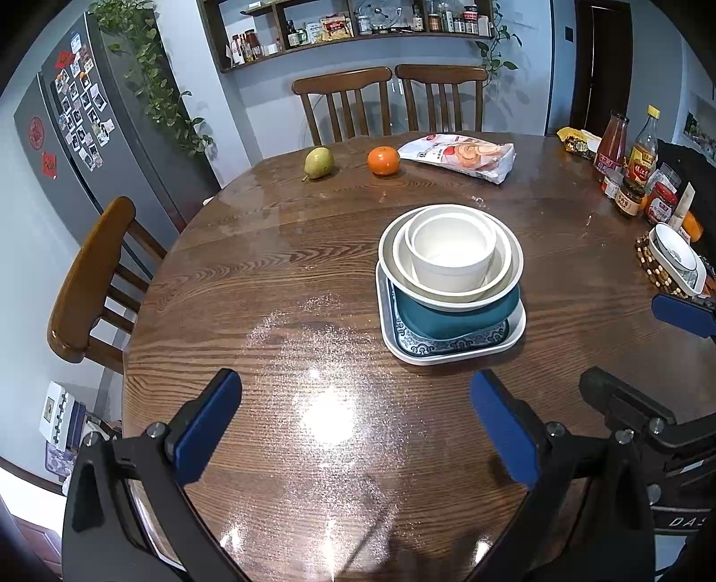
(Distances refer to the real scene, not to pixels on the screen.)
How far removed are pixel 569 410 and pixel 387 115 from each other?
1263 millimetres

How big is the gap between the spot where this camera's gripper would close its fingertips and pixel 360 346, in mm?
149

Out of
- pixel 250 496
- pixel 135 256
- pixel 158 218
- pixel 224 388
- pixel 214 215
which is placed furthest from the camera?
pixel 135 256

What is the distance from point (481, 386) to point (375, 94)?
1428 mm

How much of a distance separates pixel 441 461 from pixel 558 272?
27.7 cm

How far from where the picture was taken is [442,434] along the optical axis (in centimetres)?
21.1

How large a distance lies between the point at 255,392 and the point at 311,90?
1.227 m

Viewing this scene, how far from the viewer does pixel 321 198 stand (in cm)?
46.3

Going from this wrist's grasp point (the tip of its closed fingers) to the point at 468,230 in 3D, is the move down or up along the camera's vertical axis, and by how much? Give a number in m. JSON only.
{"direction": "up", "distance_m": 0.097}

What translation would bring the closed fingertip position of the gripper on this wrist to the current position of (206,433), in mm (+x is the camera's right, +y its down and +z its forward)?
(-54, 14, -54)

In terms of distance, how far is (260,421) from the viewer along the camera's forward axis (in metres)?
0.239

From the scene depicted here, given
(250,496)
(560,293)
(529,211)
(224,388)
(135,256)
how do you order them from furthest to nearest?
(135,256) > (529,211) > (560,293) > (250,496) > (224,388)

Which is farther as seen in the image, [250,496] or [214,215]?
[214,215]

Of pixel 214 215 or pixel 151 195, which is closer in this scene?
pixel 214 215

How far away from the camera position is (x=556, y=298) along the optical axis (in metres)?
0.272

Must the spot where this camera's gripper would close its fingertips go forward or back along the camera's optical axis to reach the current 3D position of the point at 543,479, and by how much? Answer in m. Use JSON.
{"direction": "back", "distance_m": 0.084}

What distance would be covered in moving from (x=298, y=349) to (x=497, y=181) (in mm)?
424

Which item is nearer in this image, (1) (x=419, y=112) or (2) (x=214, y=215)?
(2) (x=214, y=215)

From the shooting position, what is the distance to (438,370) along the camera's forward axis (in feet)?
0.818

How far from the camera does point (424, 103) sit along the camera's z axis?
1.081m

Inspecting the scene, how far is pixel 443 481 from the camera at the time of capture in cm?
18.4

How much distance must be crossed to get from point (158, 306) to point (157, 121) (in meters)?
1.026

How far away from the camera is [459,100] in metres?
1.111

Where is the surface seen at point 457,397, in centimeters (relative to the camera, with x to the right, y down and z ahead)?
(9.0, 9.7, 23.0)

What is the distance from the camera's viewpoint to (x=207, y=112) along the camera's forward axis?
987 mm

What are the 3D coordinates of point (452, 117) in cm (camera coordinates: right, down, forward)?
(46.6, -88.1, 112.2)

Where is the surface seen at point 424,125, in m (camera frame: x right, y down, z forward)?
(0.326, -0.839, 1.170)
